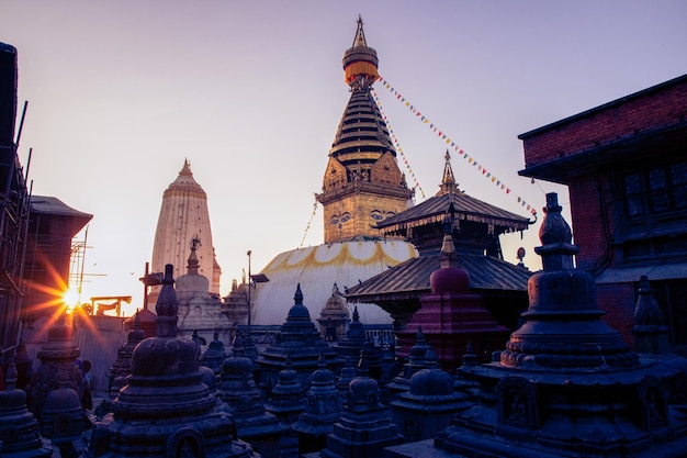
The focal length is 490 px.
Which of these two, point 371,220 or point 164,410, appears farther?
point 371,220

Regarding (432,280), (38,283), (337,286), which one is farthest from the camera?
(337,286)

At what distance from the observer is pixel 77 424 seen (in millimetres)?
8211

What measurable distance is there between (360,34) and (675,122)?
44.2 meters

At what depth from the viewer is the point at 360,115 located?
43938 millimetres

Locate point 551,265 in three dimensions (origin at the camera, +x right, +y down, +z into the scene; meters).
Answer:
(2.13, 0.37, 5.02)

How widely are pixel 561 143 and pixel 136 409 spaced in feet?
32.4

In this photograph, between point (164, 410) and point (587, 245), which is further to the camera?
point (587, 245)

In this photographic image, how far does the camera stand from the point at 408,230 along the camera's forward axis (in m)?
20.2

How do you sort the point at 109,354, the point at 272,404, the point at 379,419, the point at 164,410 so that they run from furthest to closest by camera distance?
1. the point at 109,354
2. the point at 272,404
3. the point at 379,419
4. the point at 164,410

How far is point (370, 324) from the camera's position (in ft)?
102

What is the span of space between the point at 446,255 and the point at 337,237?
93.5 ft

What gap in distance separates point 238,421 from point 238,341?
725cm

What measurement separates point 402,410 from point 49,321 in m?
18.6

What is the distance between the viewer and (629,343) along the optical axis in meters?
9.98

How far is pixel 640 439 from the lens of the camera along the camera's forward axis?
3955mm

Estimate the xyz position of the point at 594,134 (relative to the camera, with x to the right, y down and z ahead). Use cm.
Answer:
(522, -196, 1018)

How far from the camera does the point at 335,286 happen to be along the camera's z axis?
31.8 metres

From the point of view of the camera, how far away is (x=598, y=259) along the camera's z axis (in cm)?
1055

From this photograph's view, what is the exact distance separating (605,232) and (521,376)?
7.45 m

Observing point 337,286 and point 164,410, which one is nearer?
point 164,410

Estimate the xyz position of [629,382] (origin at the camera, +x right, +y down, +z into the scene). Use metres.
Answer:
(2.36, 1.27, 4.04)

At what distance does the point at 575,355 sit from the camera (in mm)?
4363
